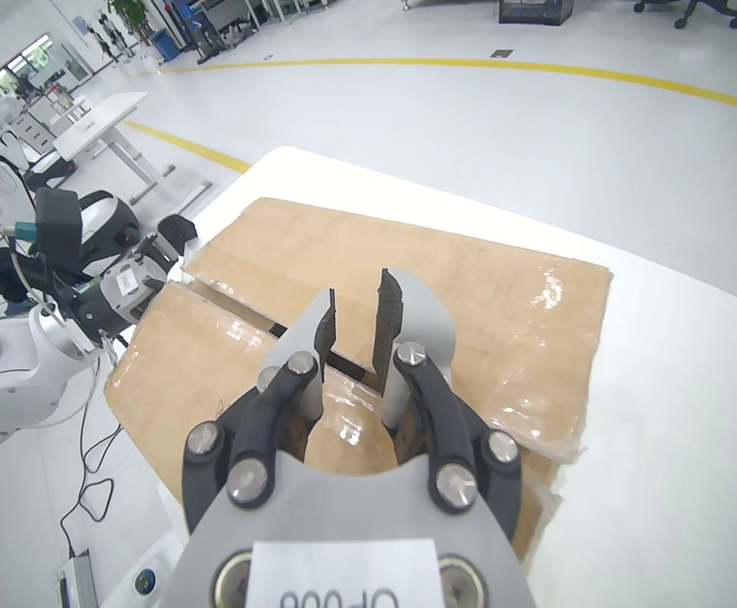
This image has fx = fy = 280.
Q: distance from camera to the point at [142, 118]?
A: 341.5 centimeters.
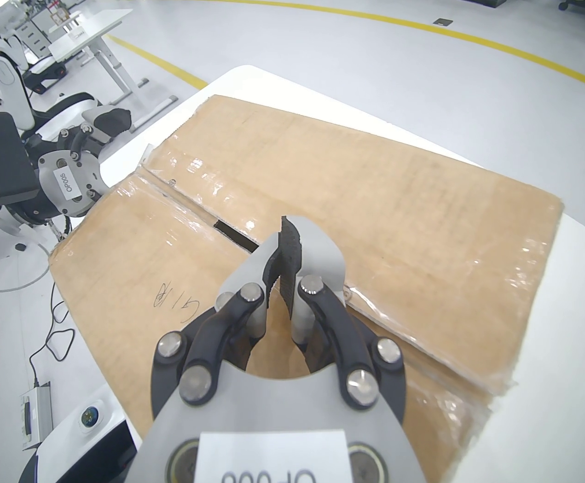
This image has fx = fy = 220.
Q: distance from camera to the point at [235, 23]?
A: 216.9 centimeters.
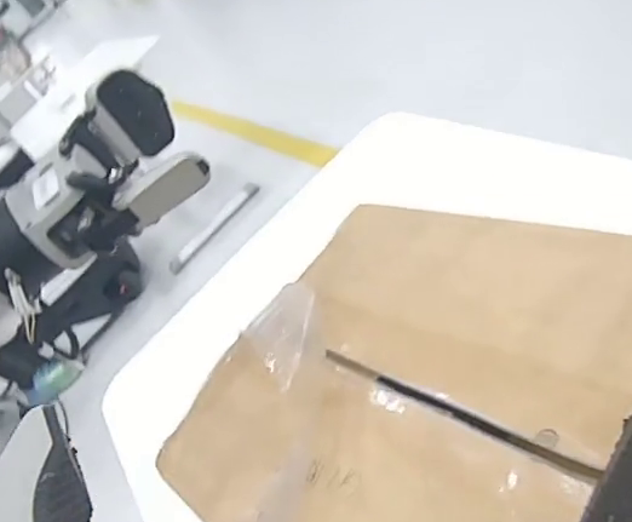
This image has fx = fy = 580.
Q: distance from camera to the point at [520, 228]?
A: 32.7 centimeters.
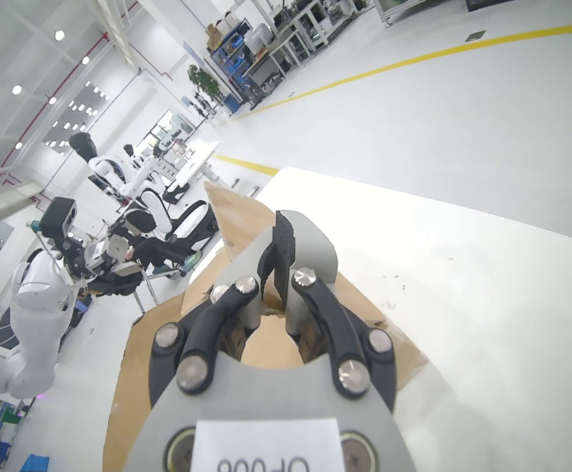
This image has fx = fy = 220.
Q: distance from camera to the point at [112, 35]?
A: 585.4 centimeters.
